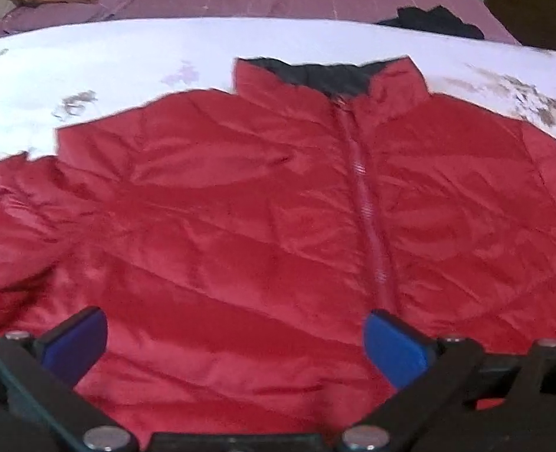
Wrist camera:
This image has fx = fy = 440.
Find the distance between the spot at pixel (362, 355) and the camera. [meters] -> 0.212 metres
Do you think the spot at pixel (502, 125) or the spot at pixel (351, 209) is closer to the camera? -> The spot at pixel (351, 209)
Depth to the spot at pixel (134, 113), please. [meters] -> 0.346 metres
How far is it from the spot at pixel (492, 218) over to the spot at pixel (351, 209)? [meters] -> 0.104 metres
